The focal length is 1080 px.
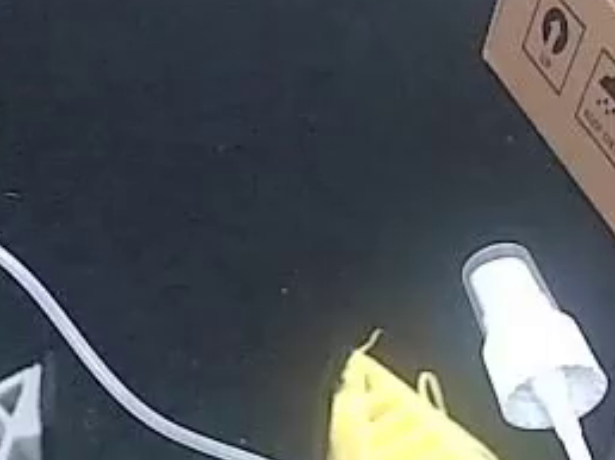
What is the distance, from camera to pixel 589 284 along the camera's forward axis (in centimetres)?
30.2

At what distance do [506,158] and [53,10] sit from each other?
0.504 ft

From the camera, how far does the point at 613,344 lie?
28.9 cm

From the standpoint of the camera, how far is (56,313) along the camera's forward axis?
0.866 ft

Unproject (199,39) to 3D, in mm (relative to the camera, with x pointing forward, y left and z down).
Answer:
(355, 36, -63)

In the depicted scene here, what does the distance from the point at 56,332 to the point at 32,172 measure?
0.191 feet

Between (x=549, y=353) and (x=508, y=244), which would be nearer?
(x=549, y=353)

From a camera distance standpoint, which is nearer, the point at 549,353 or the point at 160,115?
the point at 549,353

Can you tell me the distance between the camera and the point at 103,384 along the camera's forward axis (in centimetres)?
25.1

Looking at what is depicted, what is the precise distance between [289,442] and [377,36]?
6.69 inches

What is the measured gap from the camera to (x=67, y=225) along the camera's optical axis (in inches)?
11.27

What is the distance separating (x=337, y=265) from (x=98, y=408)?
79 mm

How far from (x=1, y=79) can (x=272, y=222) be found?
0.099m

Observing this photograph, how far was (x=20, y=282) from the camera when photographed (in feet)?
0.883

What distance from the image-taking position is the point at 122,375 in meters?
0.254

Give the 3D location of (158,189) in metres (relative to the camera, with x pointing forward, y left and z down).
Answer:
(0.301, 0.042, -0.011)

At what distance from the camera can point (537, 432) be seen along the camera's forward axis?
26.4 centimetres

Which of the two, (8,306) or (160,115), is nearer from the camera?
(8,306)

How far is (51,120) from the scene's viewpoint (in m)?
0.315

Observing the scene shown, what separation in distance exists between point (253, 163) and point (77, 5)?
0.306ft

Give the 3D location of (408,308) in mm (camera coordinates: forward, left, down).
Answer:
(284, -26, 20)
